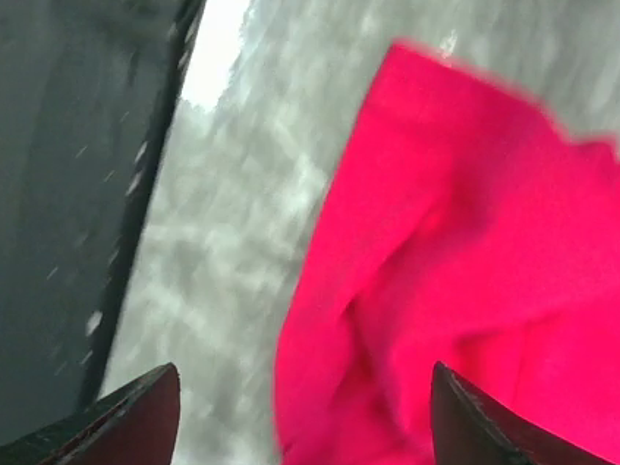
Which way is the crimson cloth at 619,336 from the gripper, left or right?
a) left b) right
b
if the hand moves 3 cm straight ahead, does it still fall short of the crimson cloth at 619,336
a) Yes b) No
a
